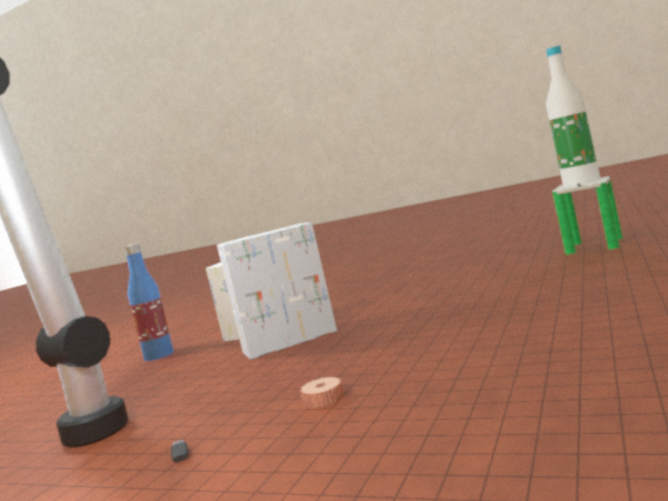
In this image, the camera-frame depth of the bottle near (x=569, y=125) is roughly 47.3 inches.
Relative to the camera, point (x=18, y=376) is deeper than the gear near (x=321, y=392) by 22.6 inches.
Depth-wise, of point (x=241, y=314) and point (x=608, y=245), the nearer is point (x=241, y=314).
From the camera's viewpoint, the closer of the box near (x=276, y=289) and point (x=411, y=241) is the box near (x=276, y=289).
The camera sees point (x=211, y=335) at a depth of 48.8 inches.
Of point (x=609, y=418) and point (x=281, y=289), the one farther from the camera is point (x=281, y=289).
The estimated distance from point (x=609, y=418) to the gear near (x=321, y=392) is 12.5 inches.
